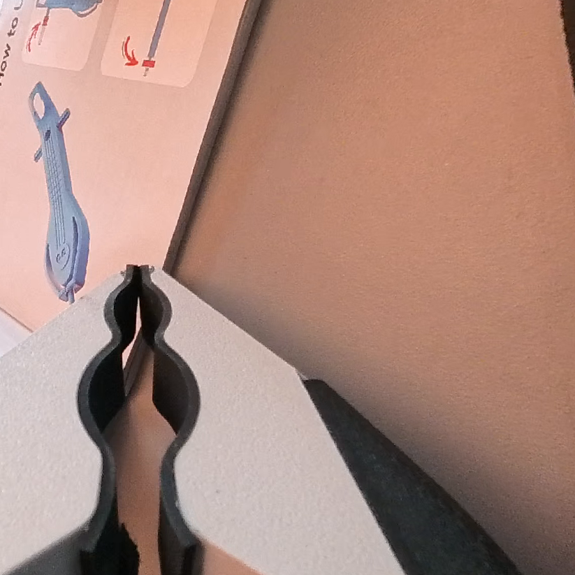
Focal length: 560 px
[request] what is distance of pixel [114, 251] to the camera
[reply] 16.0 centimeters
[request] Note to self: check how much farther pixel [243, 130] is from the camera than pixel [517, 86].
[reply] 3.0 centimeters
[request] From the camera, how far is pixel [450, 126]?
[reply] 11.9 centimeters
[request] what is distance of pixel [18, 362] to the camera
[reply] 9.0 centimeters
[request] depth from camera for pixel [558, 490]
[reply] 10.3 centimeters
